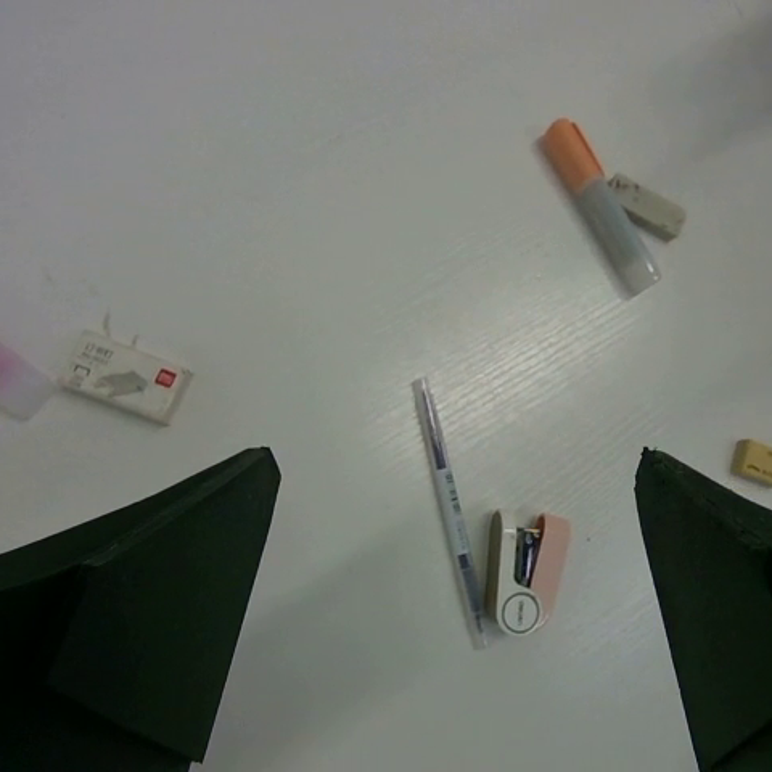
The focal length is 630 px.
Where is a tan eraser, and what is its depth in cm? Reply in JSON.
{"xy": [764, 460], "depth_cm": 39.4}
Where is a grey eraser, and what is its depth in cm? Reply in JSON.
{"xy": [653, 209], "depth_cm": 40.2}
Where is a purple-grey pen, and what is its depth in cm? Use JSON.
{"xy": [446, 499], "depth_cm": 35.4}
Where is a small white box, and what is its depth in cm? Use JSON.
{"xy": [129, 373], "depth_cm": 31.6}
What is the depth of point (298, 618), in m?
0.331
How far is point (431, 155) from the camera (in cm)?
38.5
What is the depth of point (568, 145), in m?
0.386
